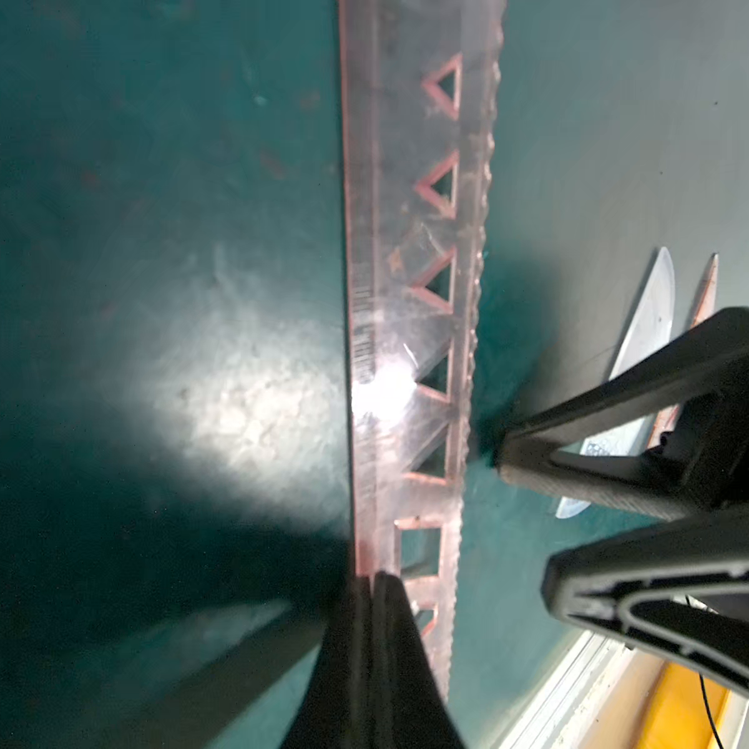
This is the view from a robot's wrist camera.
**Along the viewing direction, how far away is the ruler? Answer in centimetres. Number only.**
6.4

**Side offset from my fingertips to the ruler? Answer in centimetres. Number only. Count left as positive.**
-0.6

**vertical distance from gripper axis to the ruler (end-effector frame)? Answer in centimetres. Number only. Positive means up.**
+9.8

